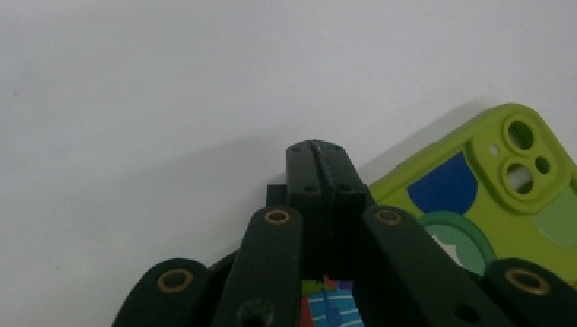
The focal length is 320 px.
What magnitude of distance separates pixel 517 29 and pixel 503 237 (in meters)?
0.113

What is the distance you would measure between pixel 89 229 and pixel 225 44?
0.277 ft

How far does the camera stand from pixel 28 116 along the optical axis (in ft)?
0.345

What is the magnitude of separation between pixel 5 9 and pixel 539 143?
0.218m

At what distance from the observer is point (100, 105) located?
0.111m

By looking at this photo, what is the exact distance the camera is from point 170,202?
108mm

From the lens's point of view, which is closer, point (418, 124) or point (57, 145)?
point (57, 145)

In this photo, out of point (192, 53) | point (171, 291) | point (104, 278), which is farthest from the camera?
point (192, 53)

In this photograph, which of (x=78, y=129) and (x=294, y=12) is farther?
(x=294, y=12)

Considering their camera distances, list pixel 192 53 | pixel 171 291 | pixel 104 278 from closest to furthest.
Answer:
pixel 171 291 < pixel 104 278 < pixel 192 53

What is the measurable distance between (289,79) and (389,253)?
0.282 feet

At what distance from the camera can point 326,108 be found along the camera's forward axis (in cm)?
12.9

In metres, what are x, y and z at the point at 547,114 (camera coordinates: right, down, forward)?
(0.123, -0.023, 0.153)

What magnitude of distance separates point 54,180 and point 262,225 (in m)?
0.079

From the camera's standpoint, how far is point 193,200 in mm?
110

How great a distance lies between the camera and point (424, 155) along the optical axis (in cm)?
13.1

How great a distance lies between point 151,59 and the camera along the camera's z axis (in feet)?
0.391

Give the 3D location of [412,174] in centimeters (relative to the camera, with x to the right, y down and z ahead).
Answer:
(4.9, 0.4, 12.7)

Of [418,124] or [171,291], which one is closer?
[171,291]

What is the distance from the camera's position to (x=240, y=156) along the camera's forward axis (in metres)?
0.117

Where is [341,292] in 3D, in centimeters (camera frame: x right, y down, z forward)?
(1.5, 3.8, 9.4)

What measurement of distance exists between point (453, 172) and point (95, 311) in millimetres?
139

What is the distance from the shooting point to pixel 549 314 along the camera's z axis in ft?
0.171
